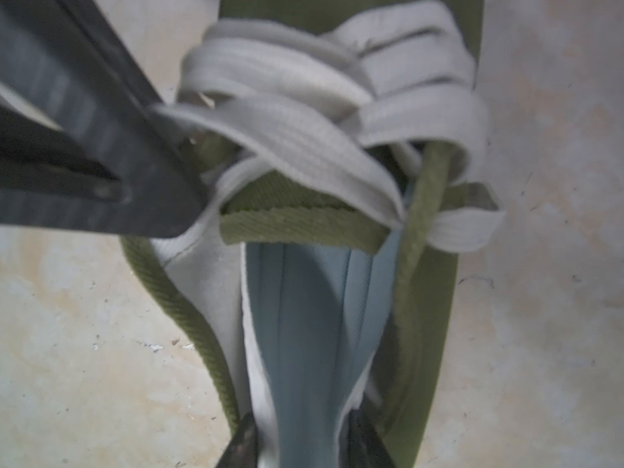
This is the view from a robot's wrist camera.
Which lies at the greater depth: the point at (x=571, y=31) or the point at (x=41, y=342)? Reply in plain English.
The point at (x=41, y=342) is further.
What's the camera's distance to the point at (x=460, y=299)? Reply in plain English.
It's 5.7 in away.
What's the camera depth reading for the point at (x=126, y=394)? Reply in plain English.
It's 7.0 in away.
